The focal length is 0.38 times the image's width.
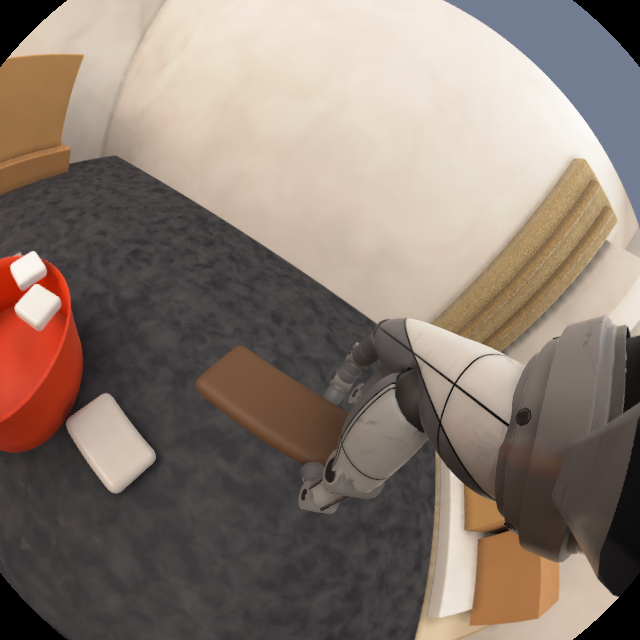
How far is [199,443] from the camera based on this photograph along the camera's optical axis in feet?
1.292

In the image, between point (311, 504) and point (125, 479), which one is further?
point (125, 479)

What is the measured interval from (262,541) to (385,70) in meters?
1.621

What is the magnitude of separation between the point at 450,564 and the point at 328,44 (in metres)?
2.137

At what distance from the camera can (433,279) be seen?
3.798 ft

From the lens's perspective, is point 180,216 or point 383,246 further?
point 383,246

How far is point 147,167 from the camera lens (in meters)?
1.179

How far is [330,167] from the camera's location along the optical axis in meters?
1.002

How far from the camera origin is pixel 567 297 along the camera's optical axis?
2.768 feet

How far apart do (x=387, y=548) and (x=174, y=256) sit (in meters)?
1.027

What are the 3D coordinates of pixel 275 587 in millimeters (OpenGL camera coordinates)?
(-81, -486, -249)

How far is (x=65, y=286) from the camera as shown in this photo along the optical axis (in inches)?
10.84

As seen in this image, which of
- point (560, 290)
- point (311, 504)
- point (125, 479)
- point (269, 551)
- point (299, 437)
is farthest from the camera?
point (560, 290)

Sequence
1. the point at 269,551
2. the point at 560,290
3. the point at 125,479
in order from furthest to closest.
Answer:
the point at 560,290 → the point at 269,551 → the point at 125,479

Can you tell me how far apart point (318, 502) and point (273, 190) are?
129.6 centimetres

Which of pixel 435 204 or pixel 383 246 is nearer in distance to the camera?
pixel 435 204

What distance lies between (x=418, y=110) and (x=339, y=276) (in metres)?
0.945

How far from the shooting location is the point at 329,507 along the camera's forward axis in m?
0.108

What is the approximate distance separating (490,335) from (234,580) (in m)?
1.433

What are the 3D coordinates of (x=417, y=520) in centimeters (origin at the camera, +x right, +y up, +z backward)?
(27.0, -55.5, -48.3)

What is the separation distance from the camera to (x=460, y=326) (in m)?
1.140

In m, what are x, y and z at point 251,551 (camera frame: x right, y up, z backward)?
(-0.123, -0.416, -0.290)

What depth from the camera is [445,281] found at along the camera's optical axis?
1143mm
